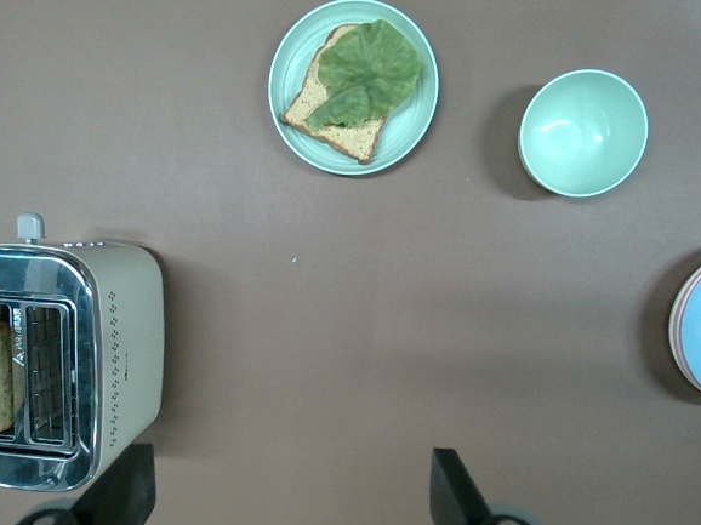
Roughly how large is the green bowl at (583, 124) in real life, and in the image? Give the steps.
Actual span: about 13.6 cm
Edges: (583, 69), (583, 195)
Span in the image = 195 - 69 = 126 px
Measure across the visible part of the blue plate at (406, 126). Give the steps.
Actual span: about 19.8 cm
Edges: (269, 87), (437, 87)
Span in the image = 437 - 269 = 168 px
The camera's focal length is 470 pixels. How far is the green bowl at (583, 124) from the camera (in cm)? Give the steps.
Distance from the camera = focal length * actual span / span in the image = 470 * 13.6 / 126 = 50.7 cm
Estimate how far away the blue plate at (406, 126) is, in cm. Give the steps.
Distance from the camera = focal length * actual span / span in the image = 470 * 19.8 / 168 = 55.4 cm
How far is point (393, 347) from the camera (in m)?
0.605
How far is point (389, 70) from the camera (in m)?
0.538
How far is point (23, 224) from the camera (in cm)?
48.4
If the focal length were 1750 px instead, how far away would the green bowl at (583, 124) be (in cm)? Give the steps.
Distance from the camera = focal length * actual span / span in the image = 1750 * 13.6 / 126 = 188.9 cm
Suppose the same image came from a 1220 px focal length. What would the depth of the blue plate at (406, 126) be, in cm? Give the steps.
Distance from the camera = focal length * actual span / span in the image = 1220 * 19.8 / 168 = 143.8 cm
